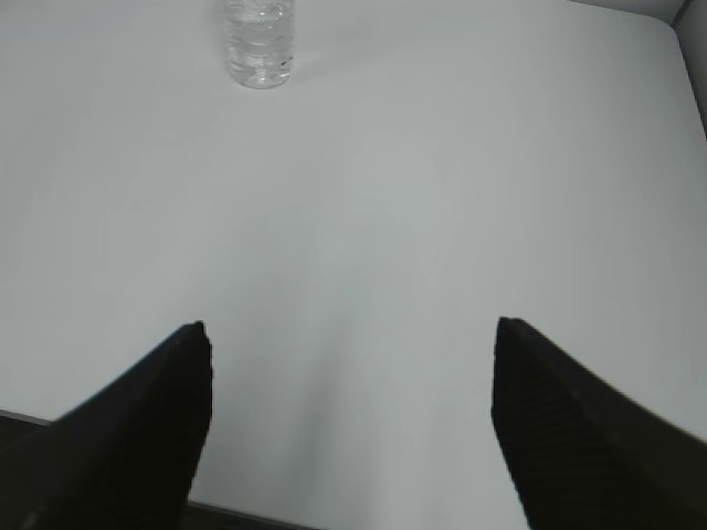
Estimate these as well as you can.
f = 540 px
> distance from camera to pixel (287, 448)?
about 0.324m
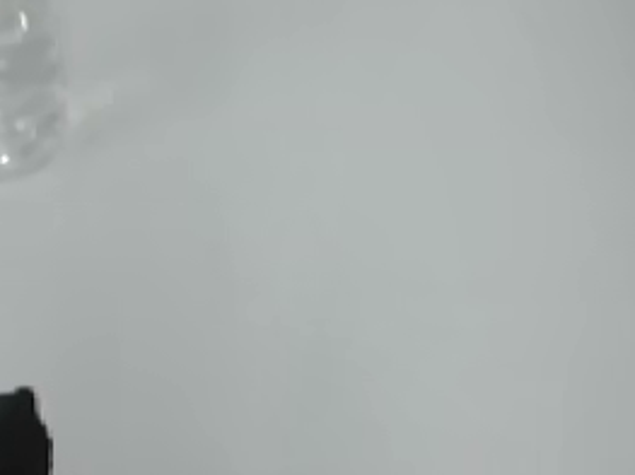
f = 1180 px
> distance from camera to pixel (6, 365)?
about 0.450m
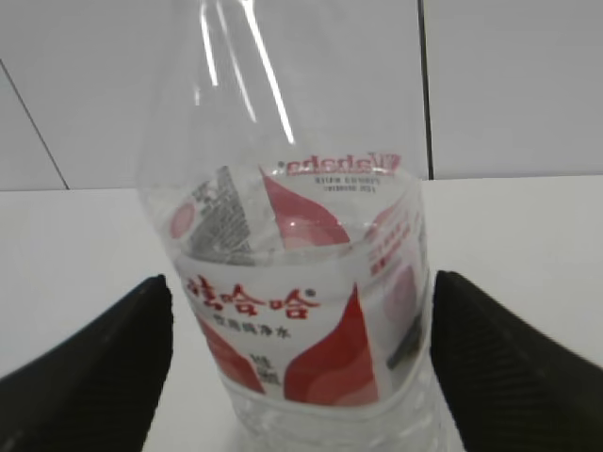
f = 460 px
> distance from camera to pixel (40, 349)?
about 0.322m
